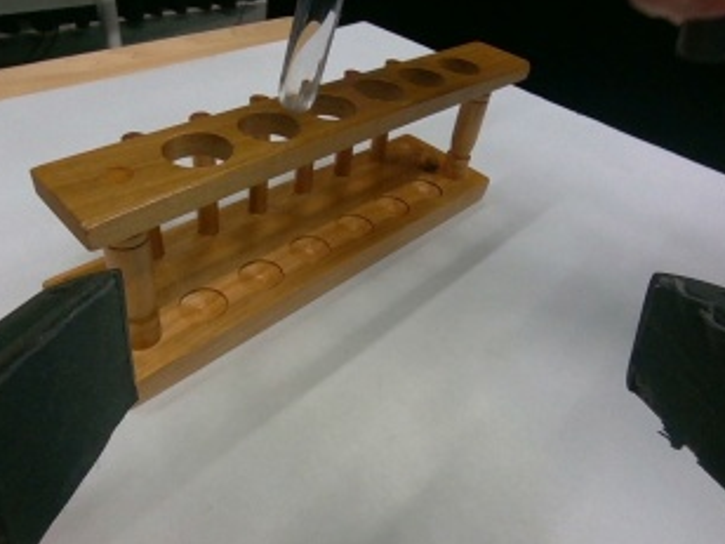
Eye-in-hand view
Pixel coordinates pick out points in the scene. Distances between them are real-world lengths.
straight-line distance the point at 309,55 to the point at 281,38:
0.411 metres
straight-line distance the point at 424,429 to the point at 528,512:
0.045 metres
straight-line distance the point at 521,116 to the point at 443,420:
0.314 metres
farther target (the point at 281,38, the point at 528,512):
The point at 281,38
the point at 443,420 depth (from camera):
0.204 metres
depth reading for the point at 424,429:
0.199 metres
